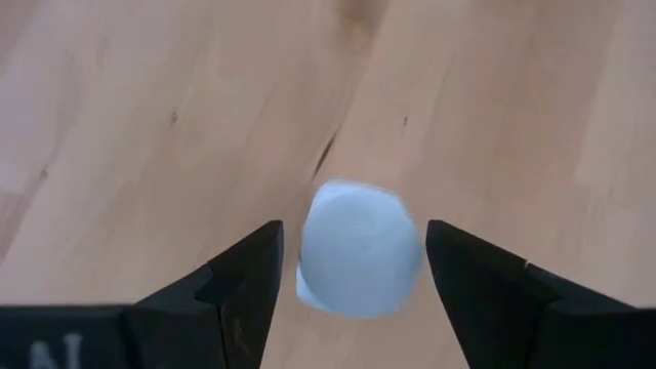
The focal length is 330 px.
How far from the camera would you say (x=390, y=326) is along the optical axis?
0.605ft

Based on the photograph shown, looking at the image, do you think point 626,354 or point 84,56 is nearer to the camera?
point 626,354

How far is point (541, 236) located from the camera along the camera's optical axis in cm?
19.7

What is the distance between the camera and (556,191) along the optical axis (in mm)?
202

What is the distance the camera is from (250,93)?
0.649 feet

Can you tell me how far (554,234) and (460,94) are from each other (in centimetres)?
10.1

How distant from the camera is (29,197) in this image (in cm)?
18.2

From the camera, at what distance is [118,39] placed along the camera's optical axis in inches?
7.80

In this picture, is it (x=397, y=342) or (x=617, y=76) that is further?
(x=617, y=76)

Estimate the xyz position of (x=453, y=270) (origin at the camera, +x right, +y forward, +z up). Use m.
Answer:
(0.035, 0.092, -0.024)

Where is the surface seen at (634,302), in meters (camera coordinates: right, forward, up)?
(0.181, 0.195, -0.070)

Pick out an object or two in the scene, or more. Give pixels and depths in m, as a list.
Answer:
- white cap (358, 246): 0.108 m

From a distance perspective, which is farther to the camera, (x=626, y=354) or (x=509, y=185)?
(x=509, y=185)

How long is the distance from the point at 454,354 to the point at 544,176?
118 millimetres

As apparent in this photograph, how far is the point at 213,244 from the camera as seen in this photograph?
18.5 centimetres

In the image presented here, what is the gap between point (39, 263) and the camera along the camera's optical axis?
0.178 m

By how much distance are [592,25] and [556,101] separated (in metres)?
0.062
